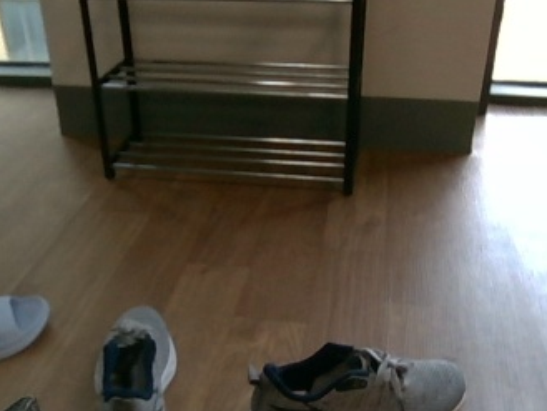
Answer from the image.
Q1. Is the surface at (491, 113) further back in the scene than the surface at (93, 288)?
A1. Yes

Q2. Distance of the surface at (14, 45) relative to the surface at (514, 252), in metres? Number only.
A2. 1.64

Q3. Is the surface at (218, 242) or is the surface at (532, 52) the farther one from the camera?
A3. surface at (532, 52)

